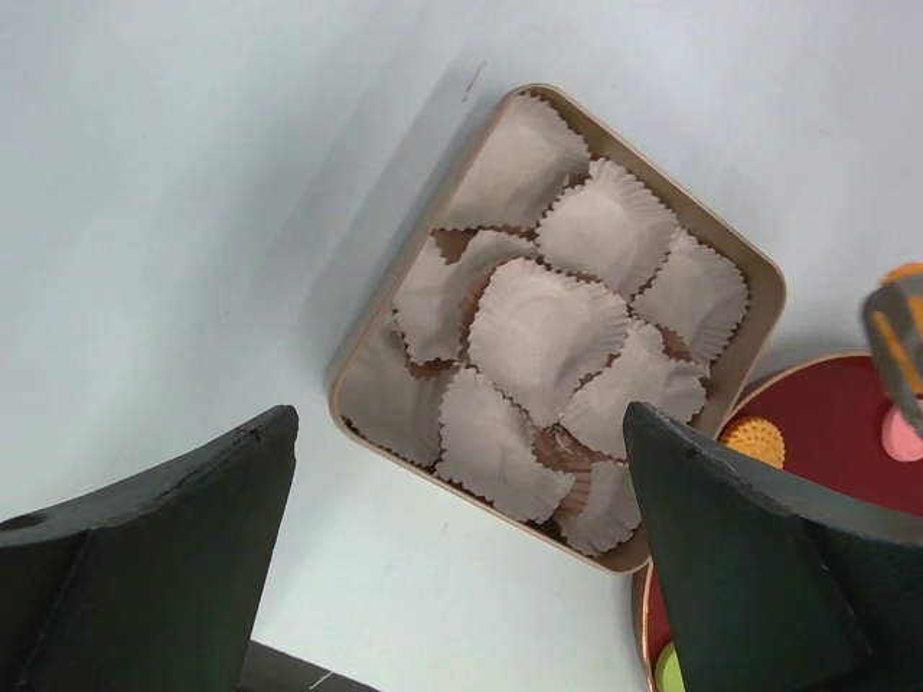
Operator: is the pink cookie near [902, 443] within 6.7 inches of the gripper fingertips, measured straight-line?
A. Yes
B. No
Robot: B. No
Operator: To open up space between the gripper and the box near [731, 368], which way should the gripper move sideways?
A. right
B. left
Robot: B. left
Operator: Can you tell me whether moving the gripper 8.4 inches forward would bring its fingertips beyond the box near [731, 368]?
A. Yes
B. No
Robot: A. Yes
